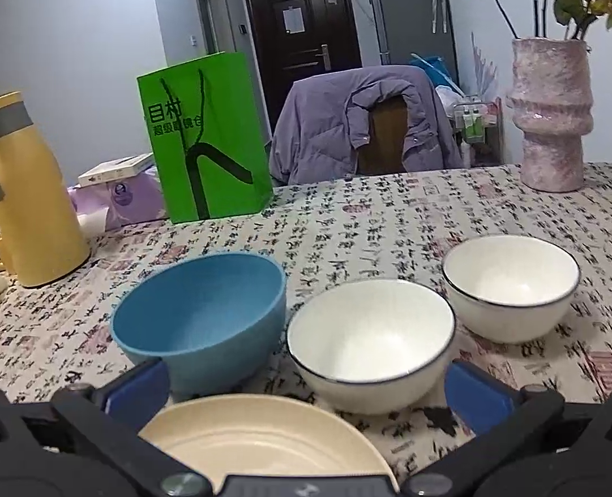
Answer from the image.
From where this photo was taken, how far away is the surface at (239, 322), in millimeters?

About 392 mm.

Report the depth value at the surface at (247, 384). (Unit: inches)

About 13.1 in.

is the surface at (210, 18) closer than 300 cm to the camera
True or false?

False.

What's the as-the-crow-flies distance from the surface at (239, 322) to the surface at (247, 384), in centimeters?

About 7.4 cm.

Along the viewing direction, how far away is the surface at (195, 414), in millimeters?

About 265 mm.

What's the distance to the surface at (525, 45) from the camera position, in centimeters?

About 51.9 cm.

